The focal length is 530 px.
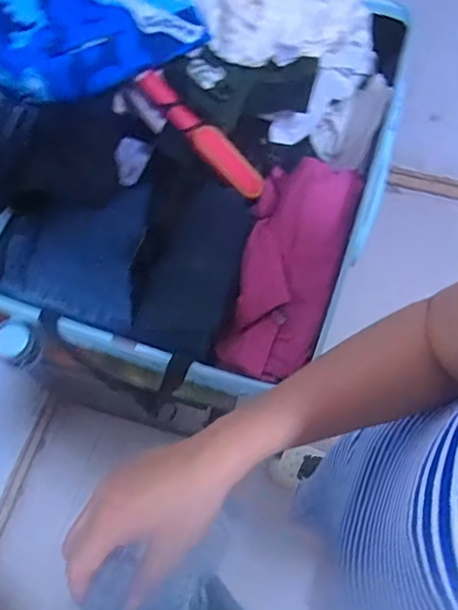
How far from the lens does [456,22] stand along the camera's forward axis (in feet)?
3.870

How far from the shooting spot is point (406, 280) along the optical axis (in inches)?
70.65

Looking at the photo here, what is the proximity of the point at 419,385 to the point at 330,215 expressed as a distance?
355 mm

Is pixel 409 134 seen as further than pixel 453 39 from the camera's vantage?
Yes

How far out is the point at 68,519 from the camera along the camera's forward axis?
1.410 metres

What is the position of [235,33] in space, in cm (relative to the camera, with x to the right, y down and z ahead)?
(0.9, -37.8, 75.2)

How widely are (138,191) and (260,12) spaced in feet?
0.976

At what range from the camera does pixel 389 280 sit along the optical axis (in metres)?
1.779

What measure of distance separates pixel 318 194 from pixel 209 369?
0.286 metres

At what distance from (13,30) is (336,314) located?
138.4cm

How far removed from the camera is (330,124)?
0.860m

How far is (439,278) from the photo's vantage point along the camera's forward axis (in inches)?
69.43

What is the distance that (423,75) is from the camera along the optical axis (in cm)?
134.4

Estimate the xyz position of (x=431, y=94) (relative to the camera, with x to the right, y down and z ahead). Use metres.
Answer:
(0.527, -0.548, 1.396)

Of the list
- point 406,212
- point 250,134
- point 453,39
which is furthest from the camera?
point 406,212

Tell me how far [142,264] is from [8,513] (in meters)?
0.881

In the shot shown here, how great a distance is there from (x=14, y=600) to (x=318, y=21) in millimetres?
1351

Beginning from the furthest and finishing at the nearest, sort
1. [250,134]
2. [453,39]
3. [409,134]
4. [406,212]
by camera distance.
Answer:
[406,212], [409,134], [453,39], [250,134]

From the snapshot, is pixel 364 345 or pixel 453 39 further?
pixel 453 39

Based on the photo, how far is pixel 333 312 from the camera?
183.1 centimetres

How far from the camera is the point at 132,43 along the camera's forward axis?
28.64 inches

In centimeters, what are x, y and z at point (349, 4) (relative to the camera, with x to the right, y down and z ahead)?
(17.6, -43.9, 78.9)

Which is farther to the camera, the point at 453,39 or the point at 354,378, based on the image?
the point at 453,39
